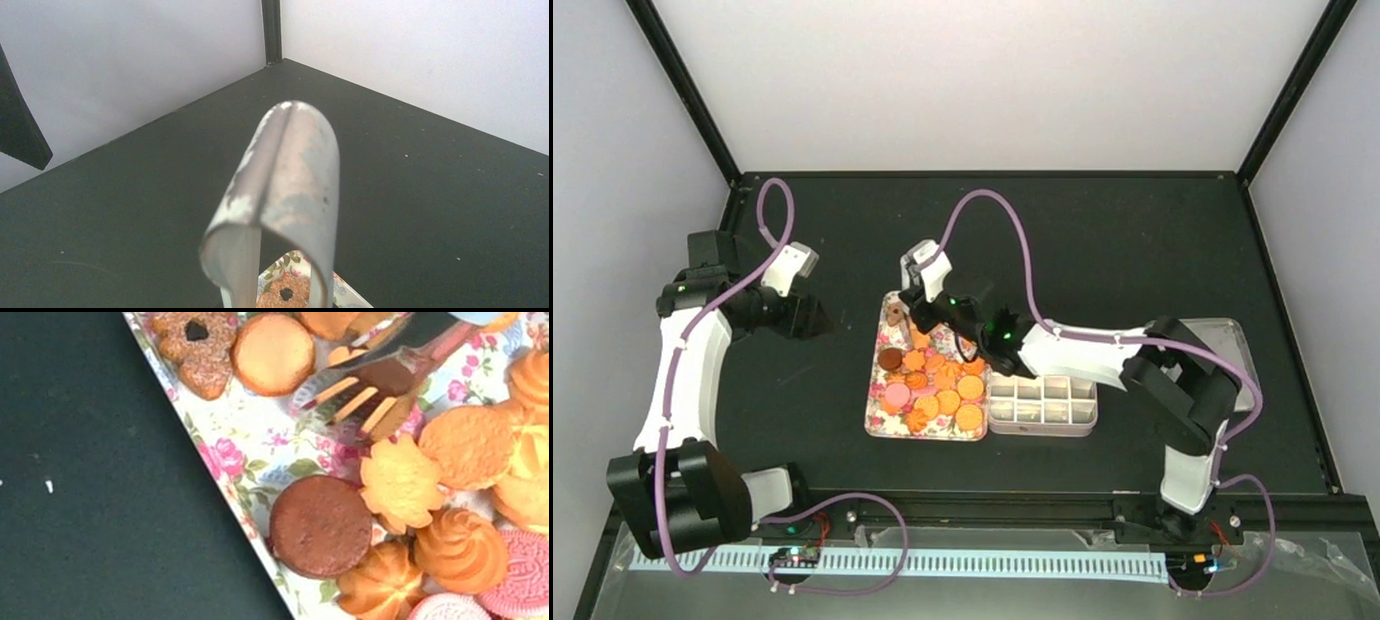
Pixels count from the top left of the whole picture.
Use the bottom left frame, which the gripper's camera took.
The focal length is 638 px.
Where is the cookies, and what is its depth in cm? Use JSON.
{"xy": [463, 550], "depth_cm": 27.3}
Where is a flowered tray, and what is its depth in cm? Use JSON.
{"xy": [229, 463], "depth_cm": 28.7}
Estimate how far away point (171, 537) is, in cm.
27.7
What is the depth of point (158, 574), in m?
0.271
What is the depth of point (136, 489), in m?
0.279
